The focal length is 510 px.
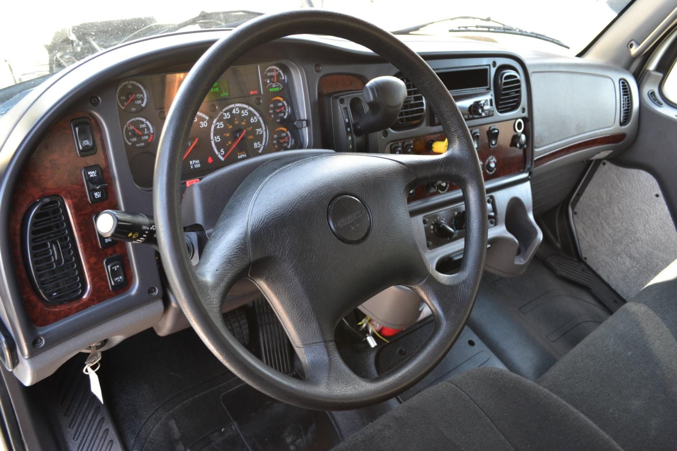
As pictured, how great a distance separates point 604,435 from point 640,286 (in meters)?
1.50

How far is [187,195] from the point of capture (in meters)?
1.04

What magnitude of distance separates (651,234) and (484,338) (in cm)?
96

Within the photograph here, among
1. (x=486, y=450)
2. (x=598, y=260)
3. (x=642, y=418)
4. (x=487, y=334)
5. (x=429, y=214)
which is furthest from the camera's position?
(x=598, y=260)

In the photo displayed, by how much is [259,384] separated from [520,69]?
57.0 inches

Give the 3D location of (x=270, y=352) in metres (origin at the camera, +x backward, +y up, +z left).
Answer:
(-1.68, -0.42, 0.23)

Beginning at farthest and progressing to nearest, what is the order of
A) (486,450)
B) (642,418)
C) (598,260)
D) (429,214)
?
(598,260), (429,214), (642,418), (486,450)

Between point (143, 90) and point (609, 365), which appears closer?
point (143, 90)

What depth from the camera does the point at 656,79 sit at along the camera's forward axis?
224 cm

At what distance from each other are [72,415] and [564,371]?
1360 millimetres

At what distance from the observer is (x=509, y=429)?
1021 mm

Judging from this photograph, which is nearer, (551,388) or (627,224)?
(551,388)

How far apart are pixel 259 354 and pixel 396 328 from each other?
0.49 metres

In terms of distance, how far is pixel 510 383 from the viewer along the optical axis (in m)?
1.11

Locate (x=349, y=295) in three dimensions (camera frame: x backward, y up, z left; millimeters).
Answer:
(-883, -123, -20)

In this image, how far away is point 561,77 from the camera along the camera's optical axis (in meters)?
1.94

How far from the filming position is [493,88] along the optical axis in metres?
1.64

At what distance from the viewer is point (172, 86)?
3.57 feet

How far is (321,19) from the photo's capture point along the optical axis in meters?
0.83

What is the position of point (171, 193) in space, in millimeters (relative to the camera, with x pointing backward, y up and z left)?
(-677, 43, 224)

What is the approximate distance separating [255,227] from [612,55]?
2088mm

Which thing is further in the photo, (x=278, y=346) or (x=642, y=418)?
(x=278, y=346)

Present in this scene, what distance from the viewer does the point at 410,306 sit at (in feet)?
4.58
